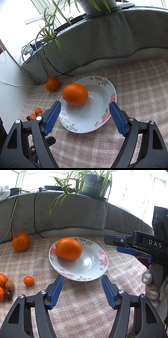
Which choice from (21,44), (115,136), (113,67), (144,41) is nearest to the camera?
(115,136)

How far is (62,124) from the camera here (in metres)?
0.194

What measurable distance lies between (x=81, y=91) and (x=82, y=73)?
0.161 meters

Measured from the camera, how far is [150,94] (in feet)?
0.519

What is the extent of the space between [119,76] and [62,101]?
8.23 inches

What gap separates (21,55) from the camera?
1.431ft

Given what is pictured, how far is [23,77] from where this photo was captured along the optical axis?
48.0 cm

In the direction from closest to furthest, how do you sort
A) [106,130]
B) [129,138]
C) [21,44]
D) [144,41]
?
1. [129,138]
2. [106,130]
3. [144,41]
4. [21,44]

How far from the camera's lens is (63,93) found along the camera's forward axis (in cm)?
22.2

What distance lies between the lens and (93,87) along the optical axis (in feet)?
0.830

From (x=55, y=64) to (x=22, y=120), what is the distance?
0.404m

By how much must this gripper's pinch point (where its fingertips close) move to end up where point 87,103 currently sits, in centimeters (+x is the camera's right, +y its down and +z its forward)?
(0.9, 2.6, 10.9)

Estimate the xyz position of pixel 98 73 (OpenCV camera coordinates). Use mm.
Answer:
(57, -42, 311)

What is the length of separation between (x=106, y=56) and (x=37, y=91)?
1.529 ft

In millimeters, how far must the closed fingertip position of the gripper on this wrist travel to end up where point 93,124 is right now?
77

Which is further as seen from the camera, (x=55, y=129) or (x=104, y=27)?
(x=55, y=129)

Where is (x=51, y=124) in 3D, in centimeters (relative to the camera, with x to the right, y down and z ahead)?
(-3.6, 4.6, 7.5)

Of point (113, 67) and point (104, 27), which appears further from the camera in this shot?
point (113, 67)

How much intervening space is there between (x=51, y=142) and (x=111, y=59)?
31.1cm

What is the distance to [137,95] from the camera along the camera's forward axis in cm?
17.9

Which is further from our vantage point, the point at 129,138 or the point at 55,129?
the point at 55,129

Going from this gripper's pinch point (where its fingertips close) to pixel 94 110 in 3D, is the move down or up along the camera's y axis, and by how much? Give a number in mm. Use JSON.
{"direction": "down", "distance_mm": 42}

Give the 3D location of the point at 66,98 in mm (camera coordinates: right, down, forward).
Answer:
(-46, 40, 210)

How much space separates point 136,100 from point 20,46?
30.37 inches

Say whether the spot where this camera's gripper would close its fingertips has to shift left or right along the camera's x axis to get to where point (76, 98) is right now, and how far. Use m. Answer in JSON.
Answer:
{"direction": "left", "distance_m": 0.021}

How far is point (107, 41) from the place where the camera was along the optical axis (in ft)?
0.720

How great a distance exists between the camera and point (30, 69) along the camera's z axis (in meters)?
0.440
